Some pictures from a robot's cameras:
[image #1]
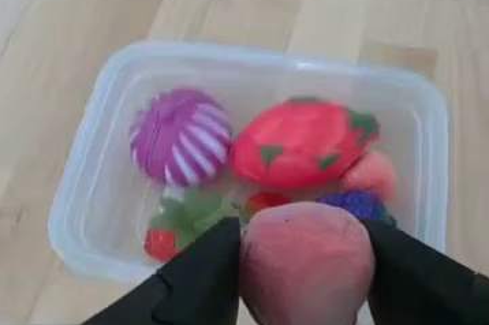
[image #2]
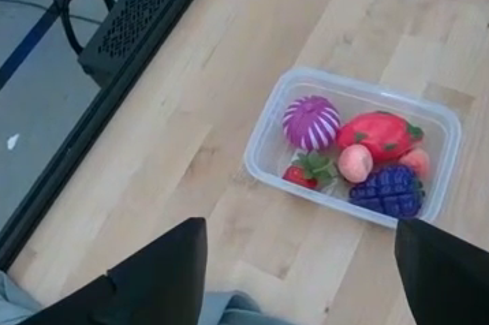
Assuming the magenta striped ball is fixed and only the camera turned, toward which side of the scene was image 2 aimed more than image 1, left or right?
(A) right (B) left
(B)
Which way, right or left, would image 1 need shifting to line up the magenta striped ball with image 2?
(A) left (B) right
(B)
